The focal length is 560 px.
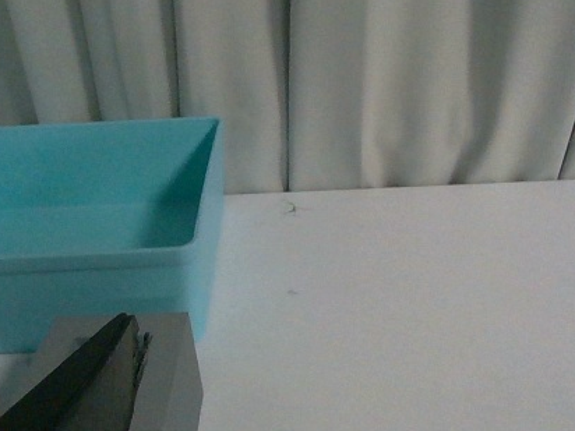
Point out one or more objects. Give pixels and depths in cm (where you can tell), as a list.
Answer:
- rectangular-recess cube [159, 417]: 30.1 cm
- box [31, 257]

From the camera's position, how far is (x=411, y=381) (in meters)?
0.422

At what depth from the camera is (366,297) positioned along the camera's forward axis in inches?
19.75

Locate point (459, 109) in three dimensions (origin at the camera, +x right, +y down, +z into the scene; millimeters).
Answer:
(191, -117, 607)

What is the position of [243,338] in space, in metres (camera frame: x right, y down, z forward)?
(-0.036, 0.102, 0.466)

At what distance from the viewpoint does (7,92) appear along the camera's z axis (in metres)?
0.589

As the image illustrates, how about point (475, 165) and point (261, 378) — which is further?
point (475, 165)

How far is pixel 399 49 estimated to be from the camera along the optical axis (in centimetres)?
55.6

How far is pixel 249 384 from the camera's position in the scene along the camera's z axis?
42.6 cm

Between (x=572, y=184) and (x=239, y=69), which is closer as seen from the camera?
(x=239, y=69)

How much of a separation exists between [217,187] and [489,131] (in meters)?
0.311

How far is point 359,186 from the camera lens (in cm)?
65.5

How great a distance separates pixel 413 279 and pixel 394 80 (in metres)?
0.210

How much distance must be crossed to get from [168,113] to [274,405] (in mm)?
335

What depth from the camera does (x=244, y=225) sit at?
0.603 metres

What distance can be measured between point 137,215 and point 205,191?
0.191 m

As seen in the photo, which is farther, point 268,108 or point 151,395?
point 268,108

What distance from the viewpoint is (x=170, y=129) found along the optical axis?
59.0 cm
